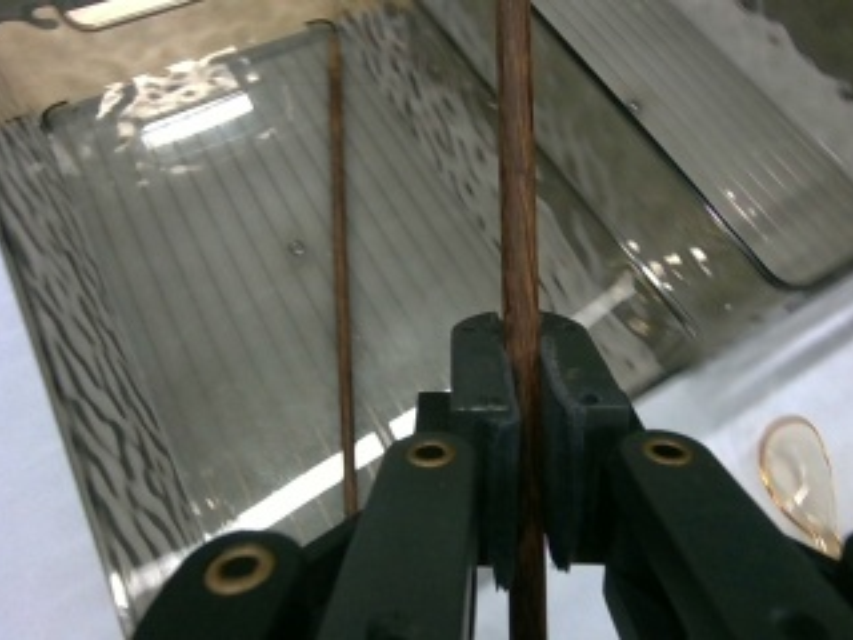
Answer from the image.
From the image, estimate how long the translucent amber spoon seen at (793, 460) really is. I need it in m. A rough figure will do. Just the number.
0.04
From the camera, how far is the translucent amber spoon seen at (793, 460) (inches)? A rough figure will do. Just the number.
9
